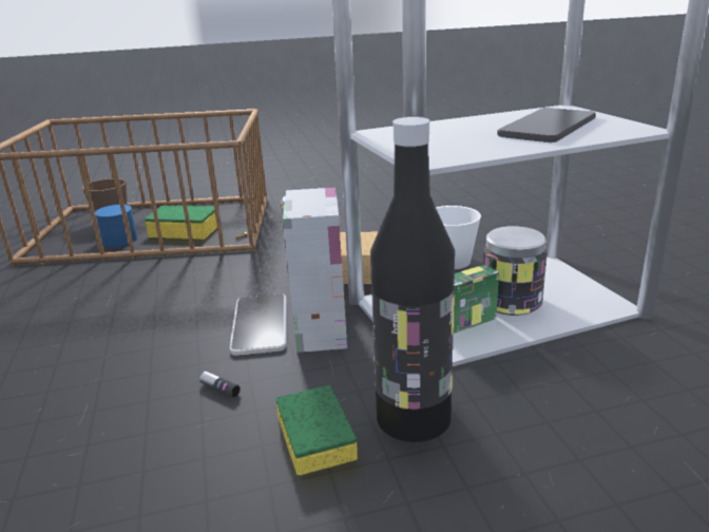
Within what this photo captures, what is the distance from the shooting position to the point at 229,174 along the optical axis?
1.46 metres

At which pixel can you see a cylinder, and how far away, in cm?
[115,226], 106.8 cm

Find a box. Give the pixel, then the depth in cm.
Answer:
(314, 268), 70.1 cm

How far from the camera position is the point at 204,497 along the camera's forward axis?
0.54m

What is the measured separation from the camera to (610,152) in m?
1.49

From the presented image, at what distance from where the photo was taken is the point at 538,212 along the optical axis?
3.736ft

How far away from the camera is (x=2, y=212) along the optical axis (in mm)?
1282

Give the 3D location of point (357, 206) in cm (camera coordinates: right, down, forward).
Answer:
(0.3, -7.7, 78.9)

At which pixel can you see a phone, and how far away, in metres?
(259, 325), 0.794 metres

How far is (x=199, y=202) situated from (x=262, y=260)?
334 millimetres

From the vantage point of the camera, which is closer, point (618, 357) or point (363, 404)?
point (363, 404)

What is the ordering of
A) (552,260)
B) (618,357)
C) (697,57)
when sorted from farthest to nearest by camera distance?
1. (552,260)
2. (618,357)
3. (697,57)

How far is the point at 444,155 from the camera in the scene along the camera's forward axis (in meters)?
0.64

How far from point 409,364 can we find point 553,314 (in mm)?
313

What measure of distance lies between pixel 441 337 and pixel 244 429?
227 millimetres

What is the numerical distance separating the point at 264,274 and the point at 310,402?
1.216 ft

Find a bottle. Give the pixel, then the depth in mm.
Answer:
[413, 298], 526 mm

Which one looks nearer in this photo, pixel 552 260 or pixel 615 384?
pixel 615 384

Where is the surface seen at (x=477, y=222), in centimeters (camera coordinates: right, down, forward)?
(18.3, -6.5, 90.9)

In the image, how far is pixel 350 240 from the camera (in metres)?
0.81

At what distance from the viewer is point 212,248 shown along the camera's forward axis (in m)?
1.03
